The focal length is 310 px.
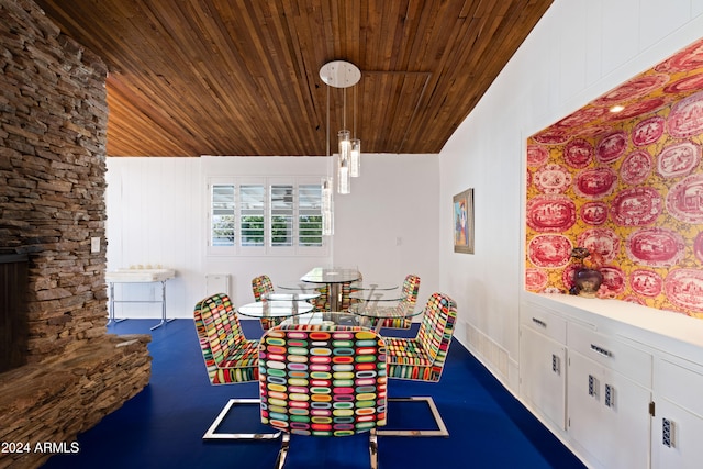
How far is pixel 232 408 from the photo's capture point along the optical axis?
2.41 metres

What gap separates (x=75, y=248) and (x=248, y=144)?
2.74m

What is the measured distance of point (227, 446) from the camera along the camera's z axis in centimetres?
197

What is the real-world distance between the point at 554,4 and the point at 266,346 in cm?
260

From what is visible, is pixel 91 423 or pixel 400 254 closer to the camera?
pixel 91 423

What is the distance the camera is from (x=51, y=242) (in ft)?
6.86

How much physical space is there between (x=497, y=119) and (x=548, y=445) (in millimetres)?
2537

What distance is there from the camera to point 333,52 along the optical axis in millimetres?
2365

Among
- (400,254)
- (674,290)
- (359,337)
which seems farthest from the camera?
(400,254)

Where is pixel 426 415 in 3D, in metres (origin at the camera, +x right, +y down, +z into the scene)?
(0.56, 1.35, 2.31)

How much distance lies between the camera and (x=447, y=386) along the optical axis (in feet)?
9.12

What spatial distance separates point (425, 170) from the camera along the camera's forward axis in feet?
16.8

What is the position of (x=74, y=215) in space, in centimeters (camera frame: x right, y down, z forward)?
(-203, -14, 227)

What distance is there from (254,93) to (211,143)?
1848 mm

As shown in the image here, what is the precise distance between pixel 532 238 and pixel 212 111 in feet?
11.0

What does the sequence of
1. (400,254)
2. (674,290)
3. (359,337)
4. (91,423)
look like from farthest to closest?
(400,254) → (91,423) → (674,290) → (359,337)

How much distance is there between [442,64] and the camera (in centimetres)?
254

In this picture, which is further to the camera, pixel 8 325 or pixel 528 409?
pixel 528 409

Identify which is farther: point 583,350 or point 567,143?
point 567,143

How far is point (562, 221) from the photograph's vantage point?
2299 mm

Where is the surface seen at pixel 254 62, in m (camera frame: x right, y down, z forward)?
(-0.78, -1.38, 2.48)

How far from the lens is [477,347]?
3.43m

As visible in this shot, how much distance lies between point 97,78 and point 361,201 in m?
3.51
